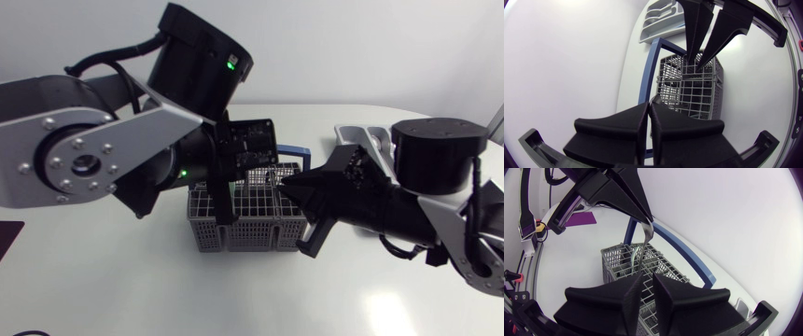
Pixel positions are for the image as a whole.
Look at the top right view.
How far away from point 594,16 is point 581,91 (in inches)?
21.18

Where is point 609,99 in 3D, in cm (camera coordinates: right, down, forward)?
(-27.2, 15.7, 67.6)

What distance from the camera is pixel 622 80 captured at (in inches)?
27.60

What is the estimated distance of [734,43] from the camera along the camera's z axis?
230 mm

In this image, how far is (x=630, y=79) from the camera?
62.8 cm

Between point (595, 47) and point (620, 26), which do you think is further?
point (620, 26)

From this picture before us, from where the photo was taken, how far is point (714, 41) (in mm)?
82

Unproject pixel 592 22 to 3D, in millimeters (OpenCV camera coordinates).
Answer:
(-406, -385, 603)

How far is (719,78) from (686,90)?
8.0 centimetres

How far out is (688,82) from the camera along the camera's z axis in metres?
0.208

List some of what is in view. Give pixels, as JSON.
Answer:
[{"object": "basket", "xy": [709, 101]}]

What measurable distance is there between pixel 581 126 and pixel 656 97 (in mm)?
91

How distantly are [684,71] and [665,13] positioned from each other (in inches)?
16.08

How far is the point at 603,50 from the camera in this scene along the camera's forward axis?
0.665 metres

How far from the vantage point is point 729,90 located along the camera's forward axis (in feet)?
0.735

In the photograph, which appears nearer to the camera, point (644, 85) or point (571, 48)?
point (644, 85)

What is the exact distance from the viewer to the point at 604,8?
655 mm
